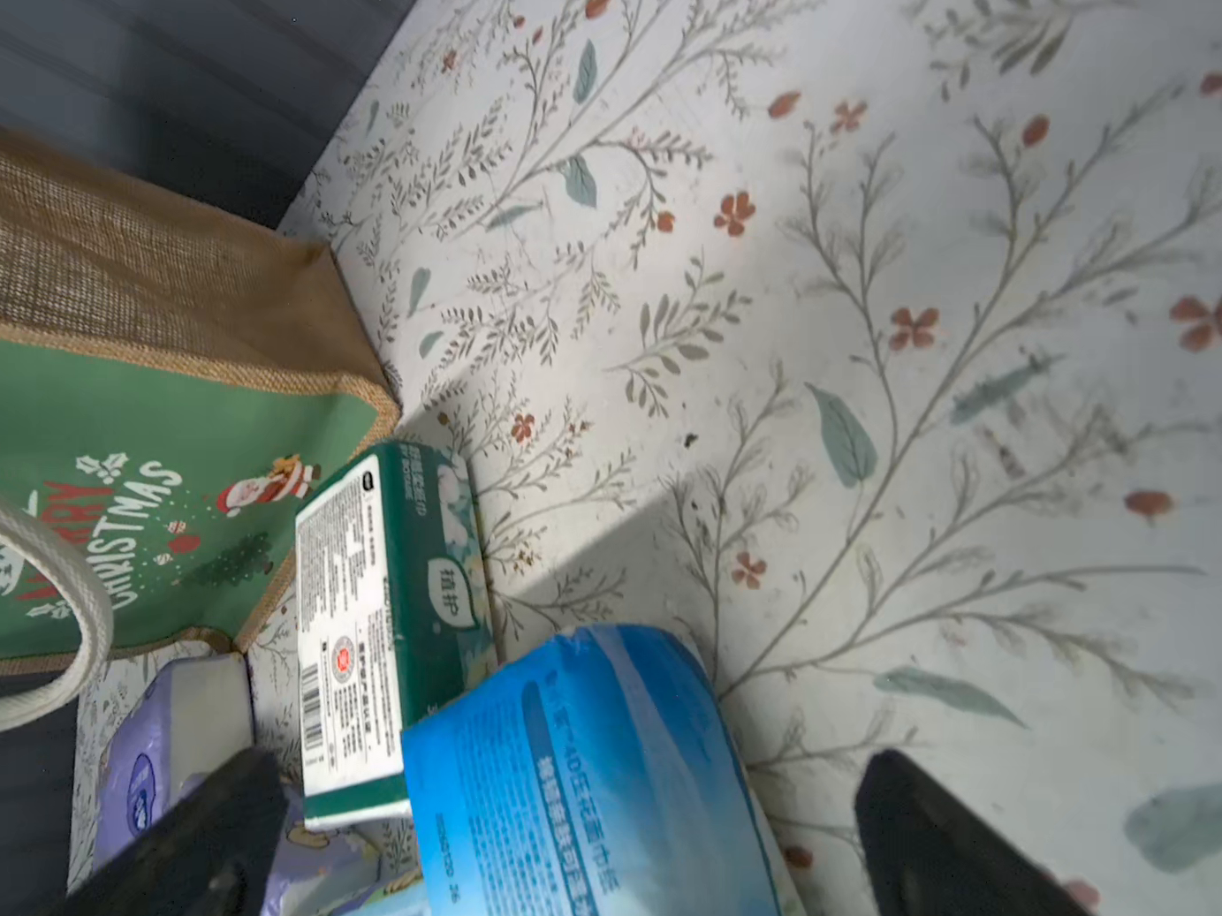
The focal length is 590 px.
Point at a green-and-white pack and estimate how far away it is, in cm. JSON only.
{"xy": [378, 605], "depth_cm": 24.2}
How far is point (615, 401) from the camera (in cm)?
25.2
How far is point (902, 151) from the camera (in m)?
0.19
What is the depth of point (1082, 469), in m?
0.15
